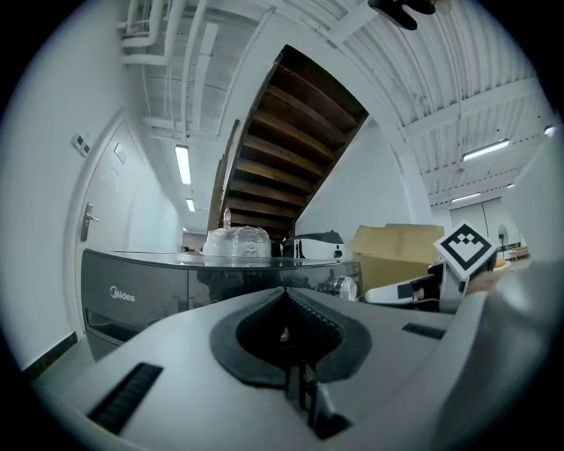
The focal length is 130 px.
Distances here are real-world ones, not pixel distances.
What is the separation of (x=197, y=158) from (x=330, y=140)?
7.081 ft

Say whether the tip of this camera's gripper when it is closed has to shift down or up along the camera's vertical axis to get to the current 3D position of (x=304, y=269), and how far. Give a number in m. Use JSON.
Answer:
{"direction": "down", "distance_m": 0.026}

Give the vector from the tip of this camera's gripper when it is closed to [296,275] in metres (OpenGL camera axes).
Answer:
(0.014, -0.032, -0.102)

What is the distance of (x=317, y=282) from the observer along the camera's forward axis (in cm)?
22.8

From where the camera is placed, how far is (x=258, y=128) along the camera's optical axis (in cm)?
117.2

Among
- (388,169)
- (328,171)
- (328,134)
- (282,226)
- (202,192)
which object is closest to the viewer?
(388,169)

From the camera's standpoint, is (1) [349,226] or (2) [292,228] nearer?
(1) [349,226]

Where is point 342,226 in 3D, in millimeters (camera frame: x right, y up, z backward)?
(752, -35, -1607)

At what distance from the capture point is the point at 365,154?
1.376 meters

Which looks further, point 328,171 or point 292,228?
point 292,228

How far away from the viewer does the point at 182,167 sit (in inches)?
73.24

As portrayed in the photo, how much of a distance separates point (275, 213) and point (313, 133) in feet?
4.011

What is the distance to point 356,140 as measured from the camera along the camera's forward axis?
1476 mm

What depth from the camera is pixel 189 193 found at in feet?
10.255

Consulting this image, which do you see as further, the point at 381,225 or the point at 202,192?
the point at 202,192

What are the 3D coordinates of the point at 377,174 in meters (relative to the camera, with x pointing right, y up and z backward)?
(1.053, 0.550, -1.254)

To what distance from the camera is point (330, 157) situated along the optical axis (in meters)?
1.597

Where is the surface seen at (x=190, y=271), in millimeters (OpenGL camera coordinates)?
(-119, -62, -146)

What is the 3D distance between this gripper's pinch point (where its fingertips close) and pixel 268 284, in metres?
0.090

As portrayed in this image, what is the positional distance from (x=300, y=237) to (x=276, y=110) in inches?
53.33

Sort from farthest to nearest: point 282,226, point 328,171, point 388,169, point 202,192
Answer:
1. point 202,192
2. point 282,226
3. point 328,171
4. point 388,169

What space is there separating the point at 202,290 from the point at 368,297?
223 millimetres

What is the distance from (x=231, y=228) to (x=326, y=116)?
5.296 feet

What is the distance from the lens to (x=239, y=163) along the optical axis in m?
1.361

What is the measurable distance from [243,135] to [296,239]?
121.1cm

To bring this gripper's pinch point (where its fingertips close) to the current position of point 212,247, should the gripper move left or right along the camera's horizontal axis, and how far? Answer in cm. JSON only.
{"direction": "left", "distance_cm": 58.7}

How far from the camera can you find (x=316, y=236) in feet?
4.294
